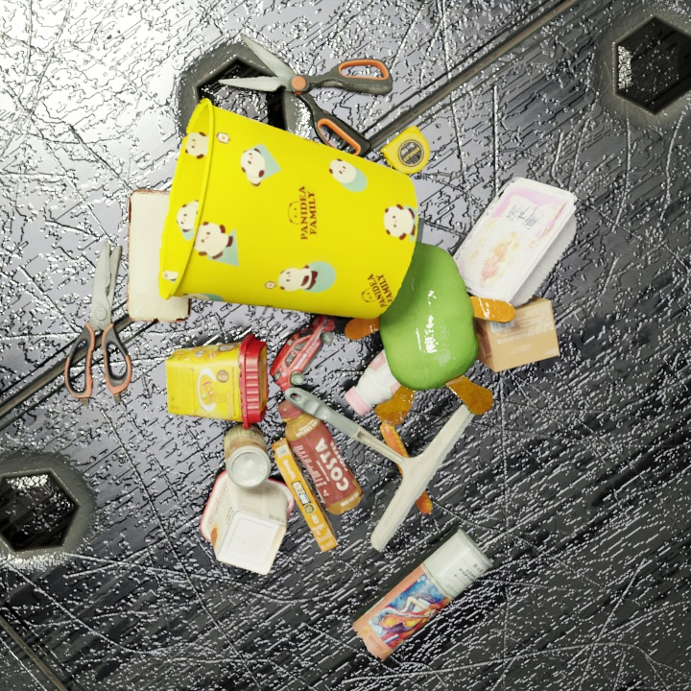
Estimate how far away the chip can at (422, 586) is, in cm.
128.7
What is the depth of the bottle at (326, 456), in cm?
123.2
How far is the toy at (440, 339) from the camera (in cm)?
113.6
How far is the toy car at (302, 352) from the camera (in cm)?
120.2
